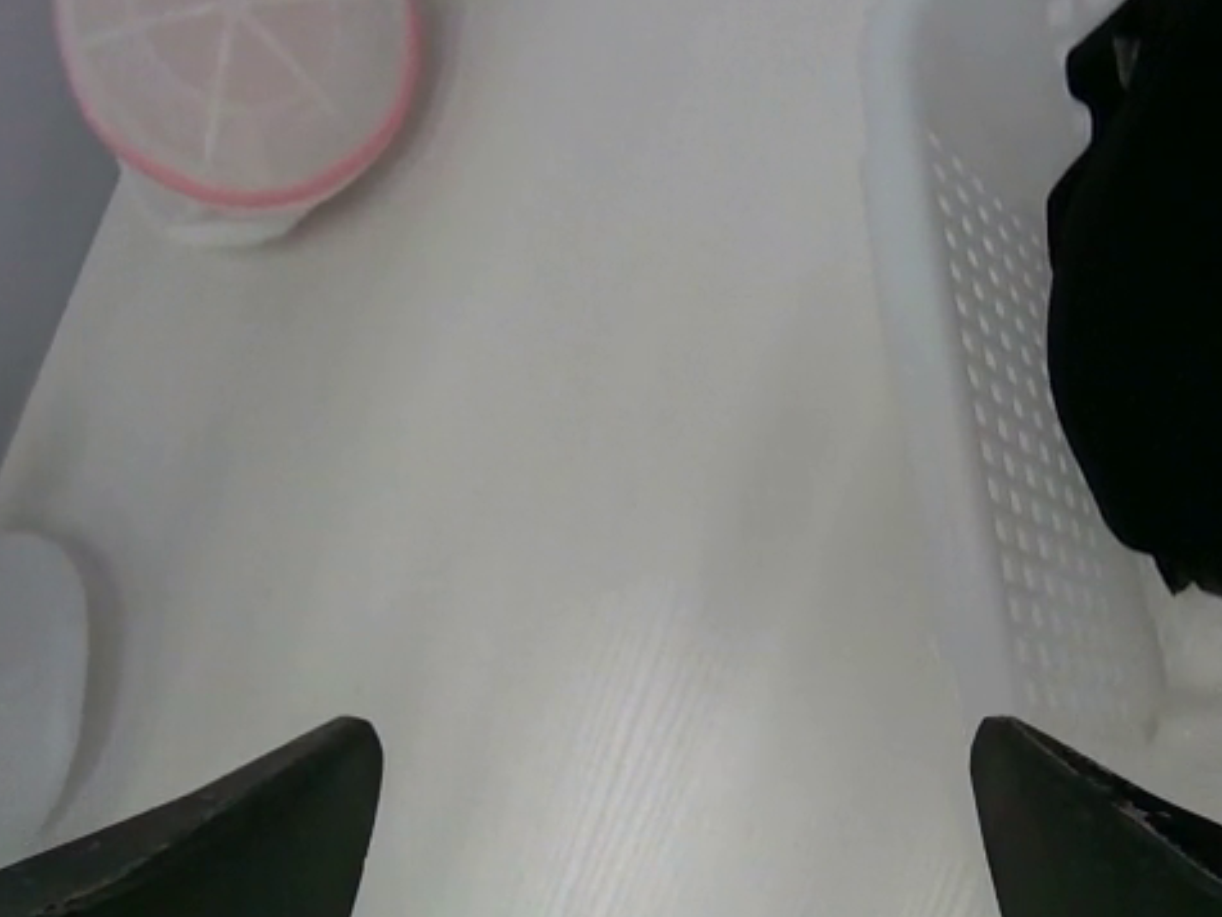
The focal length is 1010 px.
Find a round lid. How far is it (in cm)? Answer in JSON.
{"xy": [250, 91], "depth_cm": 45.6}
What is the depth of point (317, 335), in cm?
51.3
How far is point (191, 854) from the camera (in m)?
0.09
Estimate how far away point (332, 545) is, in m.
0.48
